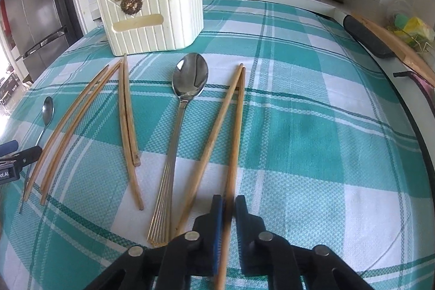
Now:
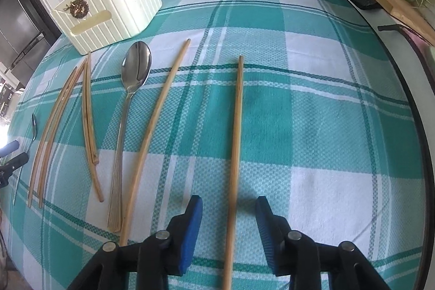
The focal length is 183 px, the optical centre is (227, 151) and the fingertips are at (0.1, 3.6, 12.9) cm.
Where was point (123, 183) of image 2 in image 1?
[175, 191]
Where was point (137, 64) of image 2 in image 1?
[193, 72]
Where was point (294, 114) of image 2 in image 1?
[340, 141]
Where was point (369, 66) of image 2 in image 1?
[386, 107]
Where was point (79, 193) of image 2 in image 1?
[105, 197]
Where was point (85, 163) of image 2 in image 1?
[119, 163]
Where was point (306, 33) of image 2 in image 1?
[339, 76]
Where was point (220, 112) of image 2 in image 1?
[283, 133]
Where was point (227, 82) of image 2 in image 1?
[284, 108]
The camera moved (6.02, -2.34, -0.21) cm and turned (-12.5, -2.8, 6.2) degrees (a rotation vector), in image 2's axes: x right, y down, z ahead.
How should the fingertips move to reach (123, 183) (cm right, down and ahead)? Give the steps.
Same point in image 1: (175, 191)
Lens distortion: too large to triangulate
Estimated depth ≈ 13.9 cm
Right of the camera ≈ -9.0 cm
Down from the camera ≈ 2.8 cm
Offset = (right, down, depth) − fingertips = (-9.0, 2.8, 13.9) − (0.1, 3.6, 12.9) = (-9.1, -0.8, 1.0) cm
Is that point where the fingertips would close? no
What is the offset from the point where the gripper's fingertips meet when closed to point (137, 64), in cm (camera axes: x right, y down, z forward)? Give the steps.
Same point in image 1: (193, 72)
Lens distortion: too large to triangulate
Estimated depth ≈ 16.5 cm
Right of the camera ≈ -9.8 cm
Down from the camera ≈ -9.5 cm
Offset = (right, down, depth) − fingertips = (-9.8, -9.5, 16.5) − (0.1, 3.6, 12.9) = (-9.9, -13.1, 3.6) cm
Is that point where the fingertips would close? no
